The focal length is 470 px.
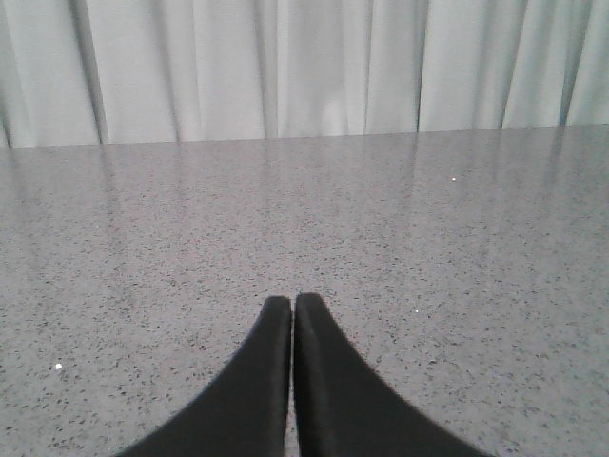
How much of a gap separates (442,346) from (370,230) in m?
0.165

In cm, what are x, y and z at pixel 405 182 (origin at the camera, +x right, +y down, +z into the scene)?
(13.7, -3.1, 56.3)

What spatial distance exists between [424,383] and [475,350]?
0.045 metres

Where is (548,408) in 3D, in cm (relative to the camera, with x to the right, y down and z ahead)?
(13.2, 10.4, 24.4)

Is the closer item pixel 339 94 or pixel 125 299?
pixel 125 299

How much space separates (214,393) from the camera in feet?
0.242

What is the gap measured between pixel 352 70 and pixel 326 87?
4.9cm

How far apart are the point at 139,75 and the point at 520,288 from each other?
599 mm

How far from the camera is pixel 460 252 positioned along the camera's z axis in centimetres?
39.8

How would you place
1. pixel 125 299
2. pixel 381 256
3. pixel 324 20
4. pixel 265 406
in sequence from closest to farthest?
pixel 265 406, pixel 125 299, pixel 381 256, pixel 324 20

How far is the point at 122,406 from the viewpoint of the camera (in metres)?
0.251

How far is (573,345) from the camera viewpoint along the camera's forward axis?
0.288 m

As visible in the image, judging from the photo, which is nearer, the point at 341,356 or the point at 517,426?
the point at 341,356

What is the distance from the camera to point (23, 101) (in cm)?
71.1

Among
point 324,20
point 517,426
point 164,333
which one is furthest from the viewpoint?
point 324,20

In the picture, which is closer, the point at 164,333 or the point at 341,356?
the point at 341,356

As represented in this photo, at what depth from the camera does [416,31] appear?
743mm

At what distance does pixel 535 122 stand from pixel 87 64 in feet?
2.418

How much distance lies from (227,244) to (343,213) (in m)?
0.128

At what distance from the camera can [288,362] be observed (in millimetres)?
87

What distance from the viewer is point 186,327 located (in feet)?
1.021

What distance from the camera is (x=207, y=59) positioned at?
711 mm

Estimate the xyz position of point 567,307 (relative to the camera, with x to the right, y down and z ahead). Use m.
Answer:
(0.190, 0.068, 0.325)
